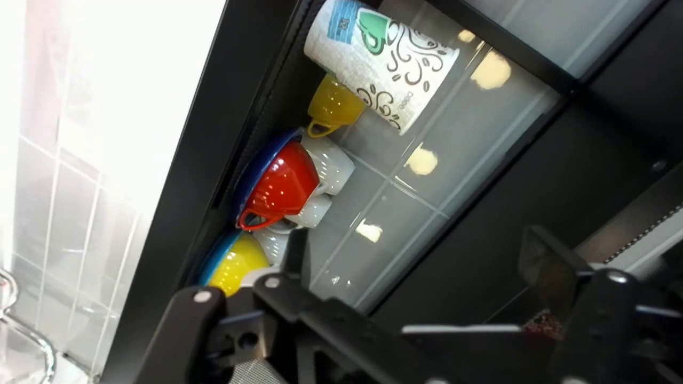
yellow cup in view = yes
